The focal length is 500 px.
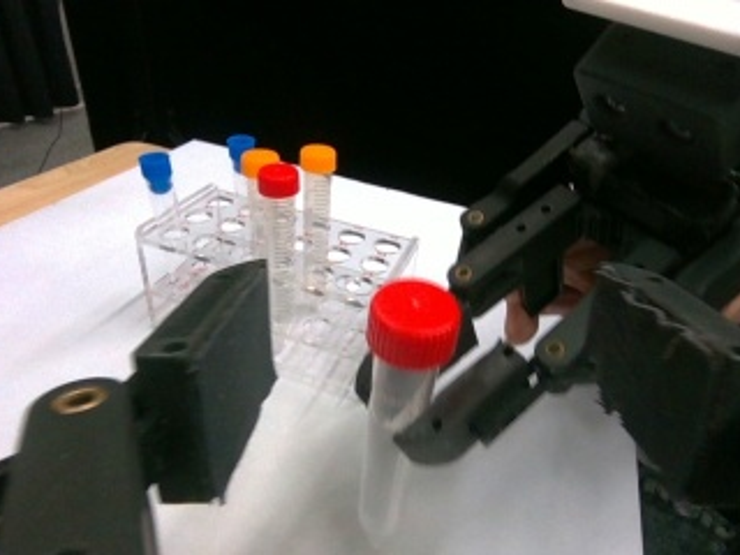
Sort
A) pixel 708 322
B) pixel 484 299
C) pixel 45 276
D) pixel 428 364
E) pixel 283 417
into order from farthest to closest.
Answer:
pixel 45 276, pixel 283 417, pixel 484 299, pixel 428 364, pixel 708 322

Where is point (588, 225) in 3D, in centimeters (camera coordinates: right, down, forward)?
(7.2, -1.7, 16.2)

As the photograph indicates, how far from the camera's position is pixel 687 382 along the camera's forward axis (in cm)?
6.6

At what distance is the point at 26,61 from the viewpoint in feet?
6.613

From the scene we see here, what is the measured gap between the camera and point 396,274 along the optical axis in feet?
0.950

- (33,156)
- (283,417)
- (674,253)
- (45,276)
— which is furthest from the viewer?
(33,156)

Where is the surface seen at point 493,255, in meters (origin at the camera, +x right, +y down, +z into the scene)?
(0.039, -0.007, 0.155)

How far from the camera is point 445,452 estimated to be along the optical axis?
5.21 inches

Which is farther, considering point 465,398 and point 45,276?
point 45,276

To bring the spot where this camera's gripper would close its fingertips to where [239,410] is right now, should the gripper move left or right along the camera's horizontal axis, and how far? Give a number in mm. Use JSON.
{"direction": "left", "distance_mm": 35}

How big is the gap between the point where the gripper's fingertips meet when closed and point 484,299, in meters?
0.051

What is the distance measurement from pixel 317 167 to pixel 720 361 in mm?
256

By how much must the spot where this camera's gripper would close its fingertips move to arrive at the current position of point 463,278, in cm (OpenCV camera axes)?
(1.6, -0.6, 4.2)

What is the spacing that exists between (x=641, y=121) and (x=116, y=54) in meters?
1.458

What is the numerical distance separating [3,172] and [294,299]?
1.967 meters

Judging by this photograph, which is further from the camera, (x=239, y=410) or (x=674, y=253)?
(x=674, y=253)

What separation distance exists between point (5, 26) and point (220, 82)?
4.361 ft

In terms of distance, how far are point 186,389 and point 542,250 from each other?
12.5cm

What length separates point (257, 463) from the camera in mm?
258

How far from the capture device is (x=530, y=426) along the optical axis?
295mm

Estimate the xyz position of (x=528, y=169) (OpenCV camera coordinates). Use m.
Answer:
(0.053, -0.036, 0.166)

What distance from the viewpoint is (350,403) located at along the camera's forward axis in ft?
0.970

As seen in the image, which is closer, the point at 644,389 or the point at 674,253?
the point at 644,389

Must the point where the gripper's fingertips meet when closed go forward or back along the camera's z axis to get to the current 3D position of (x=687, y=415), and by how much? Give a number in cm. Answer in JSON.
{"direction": "back", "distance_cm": 4.6}

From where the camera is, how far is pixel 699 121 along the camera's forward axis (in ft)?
0.373

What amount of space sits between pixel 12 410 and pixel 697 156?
326 mm

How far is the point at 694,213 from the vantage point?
0.436 ft
